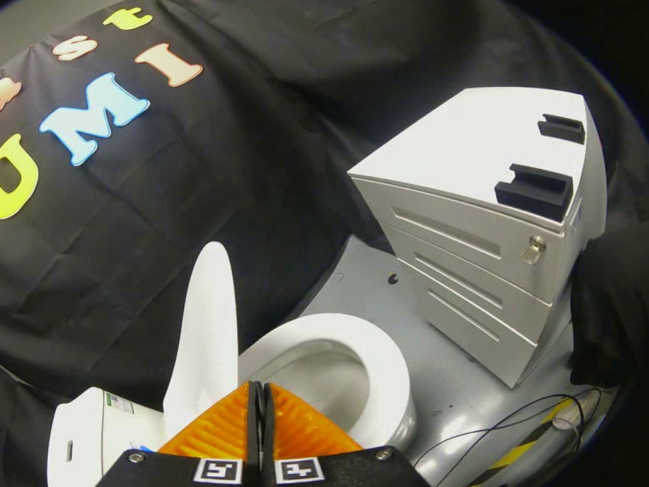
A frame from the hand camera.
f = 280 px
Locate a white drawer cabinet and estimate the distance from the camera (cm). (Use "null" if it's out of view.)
(478, 240), 32.3 centimetres
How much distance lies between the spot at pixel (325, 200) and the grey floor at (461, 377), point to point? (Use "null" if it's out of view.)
98.6 centimetres.
